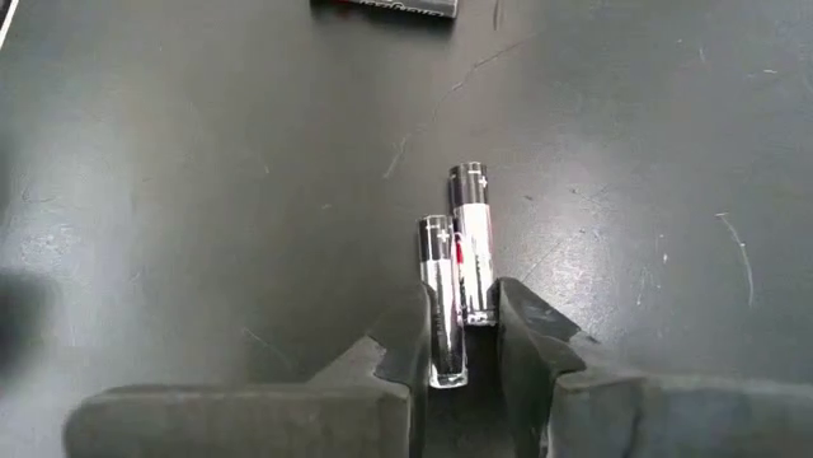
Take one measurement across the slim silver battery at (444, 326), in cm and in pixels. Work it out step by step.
Physical size: about 4.1 cm
Endpoints: (435, 215), (449, 387)
Size in the image = sqrt((449 - 435)^2 + (387 - 215)^2) = 173 px
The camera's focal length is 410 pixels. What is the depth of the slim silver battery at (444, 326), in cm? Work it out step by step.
Distance = focal length * physical size / size in the image = 410 * 4.1 / 173 = 9.7 cm
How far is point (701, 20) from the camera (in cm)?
12.1
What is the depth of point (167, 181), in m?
0.11
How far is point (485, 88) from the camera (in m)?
0.12
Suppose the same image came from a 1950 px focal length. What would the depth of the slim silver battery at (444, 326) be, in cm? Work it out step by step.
Distance = focal length * physical size / size in the image = 1950 * 4.1 / 173 = 46.2 cm
